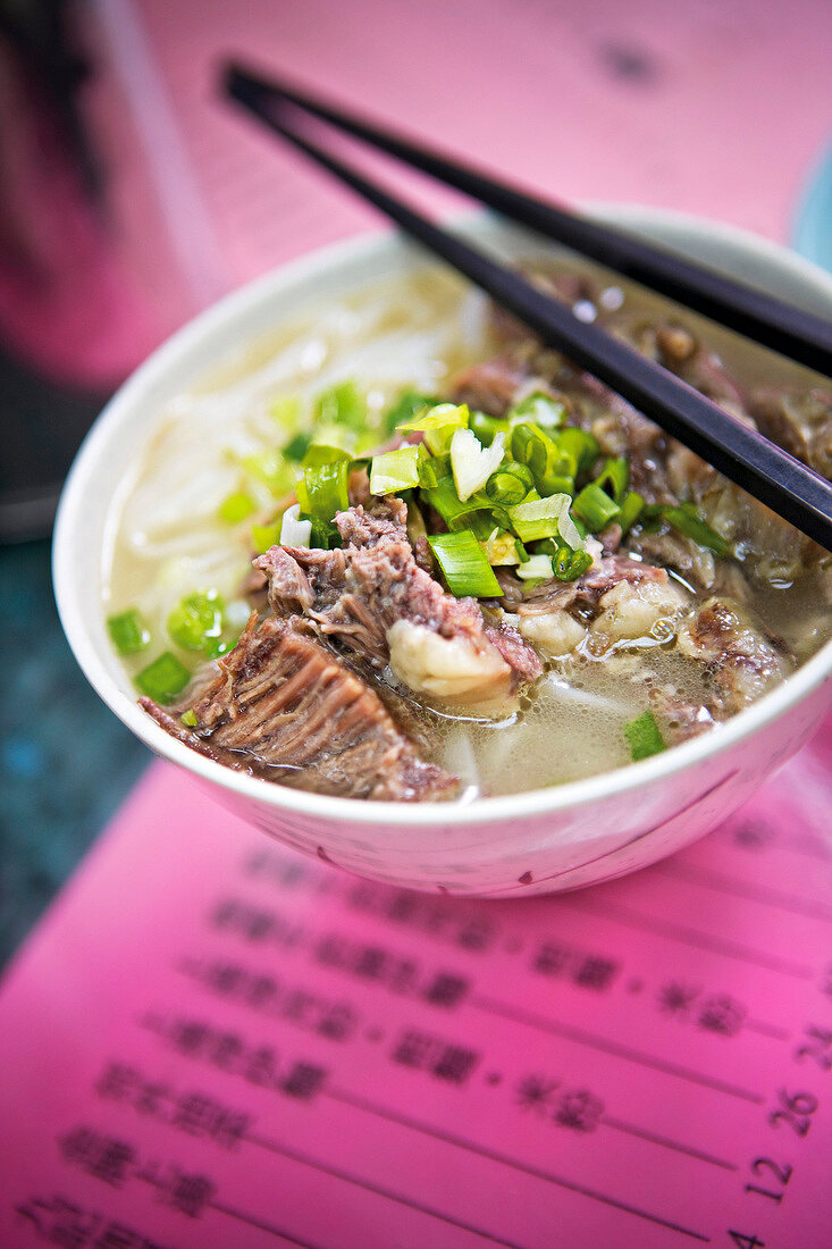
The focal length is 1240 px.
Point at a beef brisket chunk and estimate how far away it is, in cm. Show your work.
Pixel: (303, 723)
Edge pixels: (144, 698), (456, 790)
Apparent size = √((456 - 144)² + (790 - 698)²) = 325 px
Real size ≈ 5.3 cm
Depth = focal length × real size / apparent size = 1240 × 5.3 / 325 = 20.2 cm
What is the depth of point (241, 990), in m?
0.23
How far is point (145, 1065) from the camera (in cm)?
22.4
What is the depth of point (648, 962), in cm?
21.6
